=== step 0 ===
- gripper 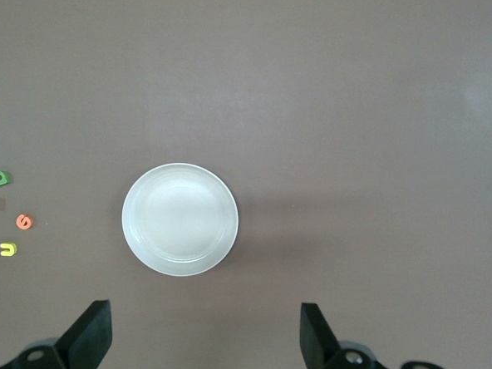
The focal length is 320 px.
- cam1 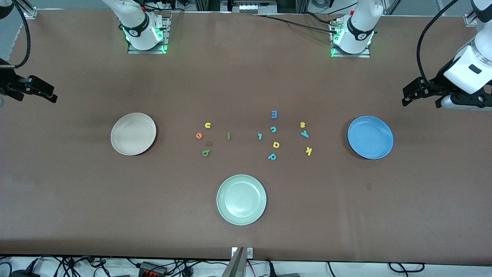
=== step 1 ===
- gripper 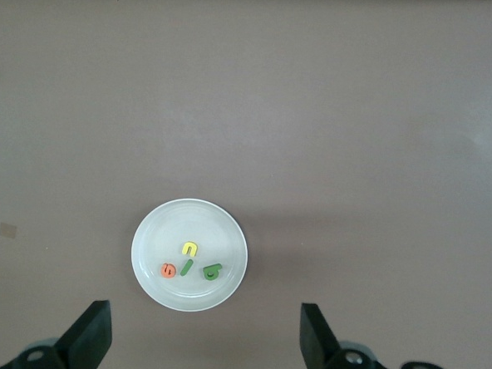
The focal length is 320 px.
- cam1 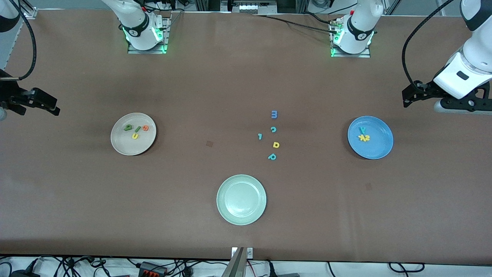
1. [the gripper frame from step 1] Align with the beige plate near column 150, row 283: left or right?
Left
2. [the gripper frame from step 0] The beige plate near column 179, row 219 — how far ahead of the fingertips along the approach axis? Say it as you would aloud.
Four hundred four millimetres
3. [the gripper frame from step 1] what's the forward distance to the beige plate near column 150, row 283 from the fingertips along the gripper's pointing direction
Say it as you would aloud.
Three hundred eighty-seven millimetres
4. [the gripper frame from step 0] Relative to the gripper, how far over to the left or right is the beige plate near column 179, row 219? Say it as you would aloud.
Left seventy-five millimetres
